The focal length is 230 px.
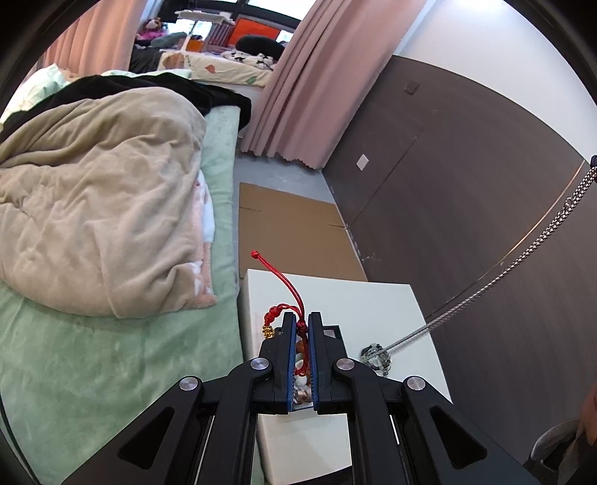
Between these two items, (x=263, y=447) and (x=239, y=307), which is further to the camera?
(x=239, y=307)

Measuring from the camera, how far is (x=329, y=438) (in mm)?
269

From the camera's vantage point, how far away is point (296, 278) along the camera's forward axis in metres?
0.446

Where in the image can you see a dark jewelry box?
(334, 332)

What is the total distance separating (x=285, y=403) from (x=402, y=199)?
1.178m

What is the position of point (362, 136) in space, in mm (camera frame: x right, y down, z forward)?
(430, -845, 1382)

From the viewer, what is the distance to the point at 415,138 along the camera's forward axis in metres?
0.973

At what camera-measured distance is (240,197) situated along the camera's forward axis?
1.230m

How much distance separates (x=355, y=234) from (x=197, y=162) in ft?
3.542

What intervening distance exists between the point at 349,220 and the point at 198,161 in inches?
44.05

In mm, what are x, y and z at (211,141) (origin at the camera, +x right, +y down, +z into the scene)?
(-295, -389, 650)

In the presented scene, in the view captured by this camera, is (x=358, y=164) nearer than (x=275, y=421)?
No

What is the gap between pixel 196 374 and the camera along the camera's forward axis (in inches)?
10.34

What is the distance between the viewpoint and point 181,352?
27.2cm

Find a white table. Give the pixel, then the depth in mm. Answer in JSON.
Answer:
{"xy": [373, 302], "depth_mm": 493}

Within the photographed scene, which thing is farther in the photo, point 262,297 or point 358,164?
point 358,164

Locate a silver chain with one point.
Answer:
[522,257]

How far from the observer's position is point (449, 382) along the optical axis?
2.227 ft

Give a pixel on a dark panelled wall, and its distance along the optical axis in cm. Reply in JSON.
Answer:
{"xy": [466, 179], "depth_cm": 72.4}

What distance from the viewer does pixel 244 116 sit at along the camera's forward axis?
1065 millimetres

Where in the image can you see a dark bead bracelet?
(376, 358)

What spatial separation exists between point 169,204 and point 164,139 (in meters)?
0.179

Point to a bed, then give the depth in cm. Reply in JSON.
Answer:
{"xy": [123, 373], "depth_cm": 20.9}
